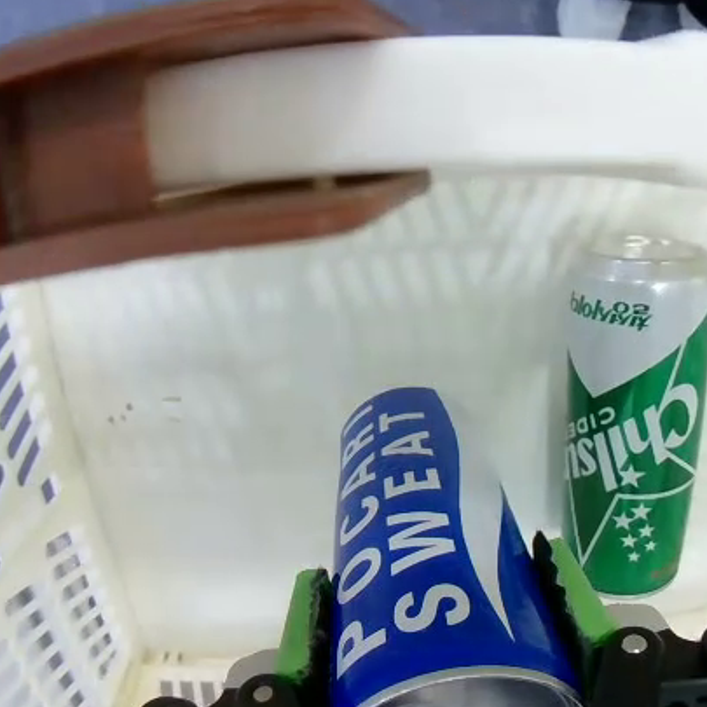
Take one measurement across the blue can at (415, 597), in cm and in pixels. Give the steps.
True size ≈ 4.3 cm
Endpoints: (334, 597), (545, 597)
Size in pixels = 545 - 334 = 211 px
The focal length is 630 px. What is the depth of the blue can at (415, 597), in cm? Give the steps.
Distance = focal length × true size / size in pixels = 630 × 4.3 / 211 = 12.8 cm
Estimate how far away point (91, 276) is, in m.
0.228
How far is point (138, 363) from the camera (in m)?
0.244
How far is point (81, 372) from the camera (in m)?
0.244
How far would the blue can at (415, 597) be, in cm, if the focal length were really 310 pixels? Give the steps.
Distance = focal length × true size / size in pixels = 310 × 4.3 / 211 = 6.3 cm
